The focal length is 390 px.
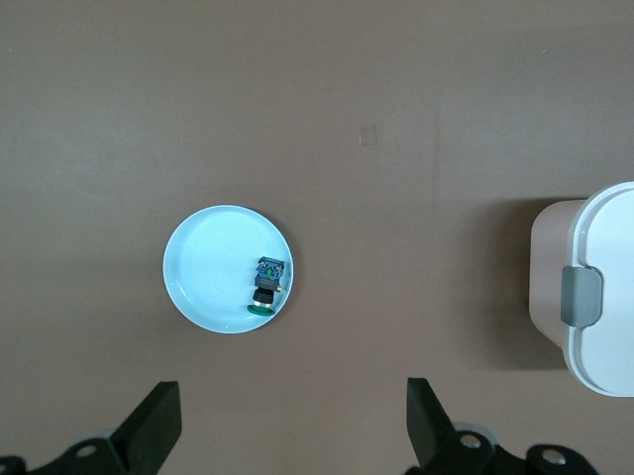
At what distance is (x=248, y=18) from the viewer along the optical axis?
52.0cm

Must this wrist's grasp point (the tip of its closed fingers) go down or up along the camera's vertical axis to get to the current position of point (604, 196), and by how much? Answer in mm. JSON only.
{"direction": "up", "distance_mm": 109}

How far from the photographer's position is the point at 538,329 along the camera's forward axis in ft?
1.753

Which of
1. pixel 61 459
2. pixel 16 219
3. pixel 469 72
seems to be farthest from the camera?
pixel 16 219

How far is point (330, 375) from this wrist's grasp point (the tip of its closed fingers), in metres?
0.435

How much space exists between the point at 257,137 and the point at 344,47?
0.561ft

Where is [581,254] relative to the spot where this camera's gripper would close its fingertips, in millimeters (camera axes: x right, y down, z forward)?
(284, -49, 235)

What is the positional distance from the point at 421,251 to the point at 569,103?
0.287 m

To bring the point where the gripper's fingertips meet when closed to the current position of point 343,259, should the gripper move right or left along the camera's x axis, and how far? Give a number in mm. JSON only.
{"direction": "right", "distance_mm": 44}

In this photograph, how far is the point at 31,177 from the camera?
1.803 ft

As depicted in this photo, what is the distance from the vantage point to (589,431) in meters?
0.579

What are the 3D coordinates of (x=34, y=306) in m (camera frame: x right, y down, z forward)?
(-0.430, 0.097, 0.572)

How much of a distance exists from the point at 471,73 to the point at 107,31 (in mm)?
504

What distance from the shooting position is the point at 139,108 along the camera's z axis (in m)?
0.535

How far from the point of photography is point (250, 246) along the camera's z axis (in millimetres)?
553

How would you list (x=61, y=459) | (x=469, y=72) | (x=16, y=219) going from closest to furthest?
1. (x=61, y=459)
2. (x=469, y=72)
3. (x=16, y=219)

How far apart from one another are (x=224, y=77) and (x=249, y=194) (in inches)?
6.46

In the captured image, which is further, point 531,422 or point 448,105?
point 531,422

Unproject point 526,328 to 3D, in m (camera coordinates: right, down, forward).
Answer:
(0.304, 0.127, 0.562)

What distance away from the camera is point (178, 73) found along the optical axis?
52.9cm

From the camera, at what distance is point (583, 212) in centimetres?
39.7

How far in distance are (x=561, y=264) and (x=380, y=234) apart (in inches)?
8.81

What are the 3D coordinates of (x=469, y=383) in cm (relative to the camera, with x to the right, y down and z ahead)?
(22.4, 21.3, 57.3)

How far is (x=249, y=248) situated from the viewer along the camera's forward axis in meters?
0.554

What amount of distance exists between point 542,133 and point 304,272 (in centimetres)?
38.7

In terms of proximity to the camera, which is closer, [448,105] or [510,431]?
[448,105]
